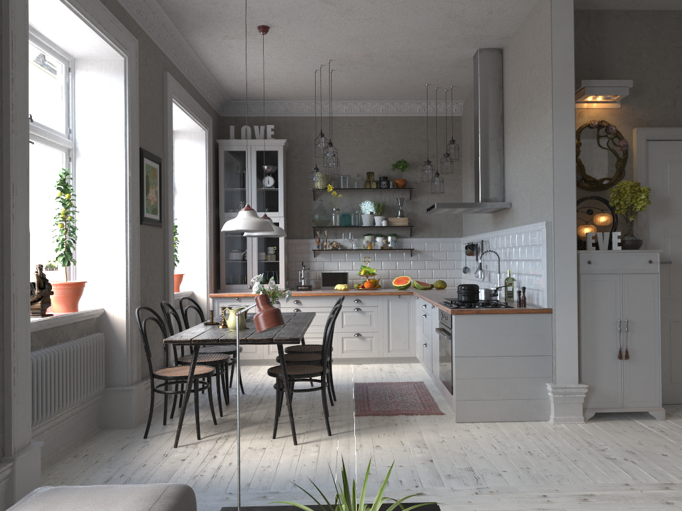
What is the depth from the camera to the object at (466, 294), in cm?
469.2
